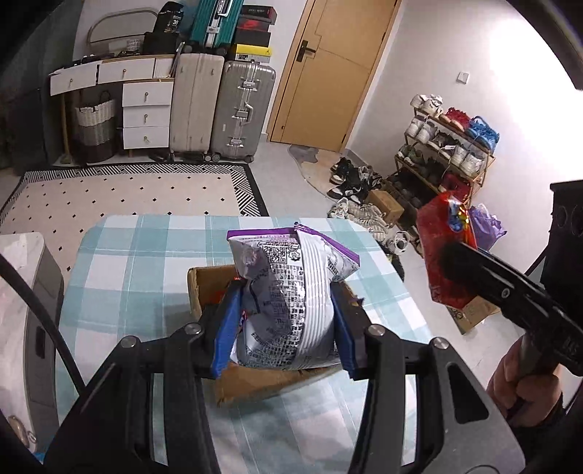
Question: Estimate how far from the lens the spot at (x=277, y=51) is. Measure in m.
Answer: 1.498 m

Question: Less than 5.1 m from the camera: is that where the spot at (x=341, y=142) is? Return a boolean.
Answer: true

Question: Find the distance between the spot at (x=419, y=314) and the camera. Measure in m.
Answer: 0.433 m

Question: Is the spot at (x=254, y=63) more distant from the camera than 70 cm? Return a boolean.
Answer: true

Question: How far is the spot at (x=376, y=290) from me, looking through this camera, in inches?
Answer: 18.1 in

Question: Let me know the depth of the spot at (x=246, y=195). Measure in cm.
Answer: 135.5 cm

